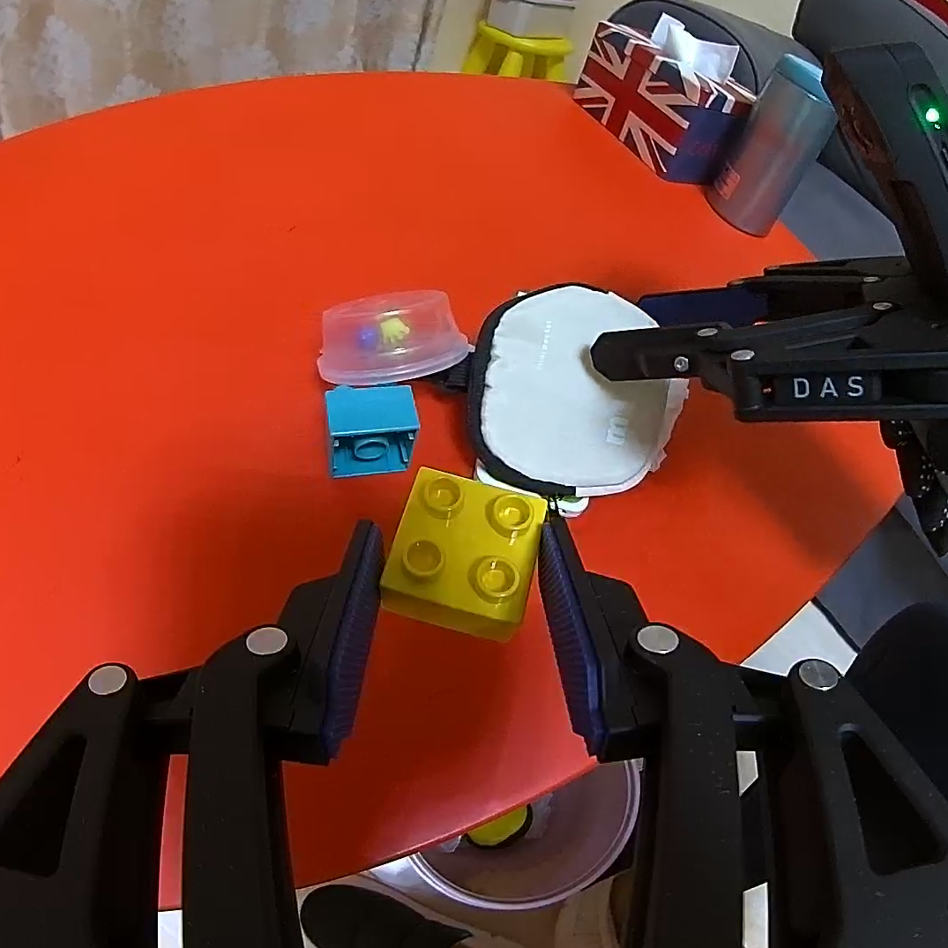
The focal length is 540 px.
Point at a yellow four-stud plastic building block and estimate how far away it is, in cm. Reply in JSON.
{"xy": [465, 564], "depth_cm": 11.3}
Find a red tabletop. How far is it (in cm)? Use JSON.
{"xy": [121, 302], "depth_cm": 22.8}
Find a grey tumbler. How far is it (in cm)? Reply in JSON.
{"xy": [767, 157], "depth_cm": 35.1}
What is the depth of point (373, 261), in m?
0.278
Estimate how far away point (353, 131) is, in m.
0.362
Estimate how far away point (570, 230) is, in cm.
33.6
